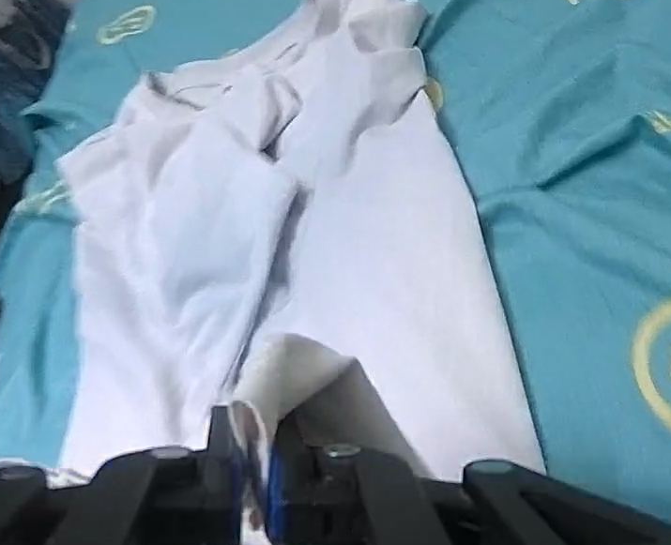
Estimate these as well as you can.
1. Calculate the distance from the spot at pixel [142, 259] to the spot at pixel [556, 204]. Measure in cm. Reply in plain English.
The estimated distance from the spot at pixel [556, 204] to the spot at pixel [142, 259] is 28.3 cm.
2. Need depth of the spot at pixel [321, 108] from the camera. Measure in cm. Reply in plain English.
From the lens, the spot at pixel [321, 108] is about 45.8 cm away.
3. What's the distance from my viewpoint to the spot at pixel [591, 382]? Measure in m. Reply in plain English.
The spot at pixel [591, 382] is at a depth of 0.313 m.
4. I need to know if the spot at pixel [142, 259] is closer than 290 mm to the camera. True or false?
false
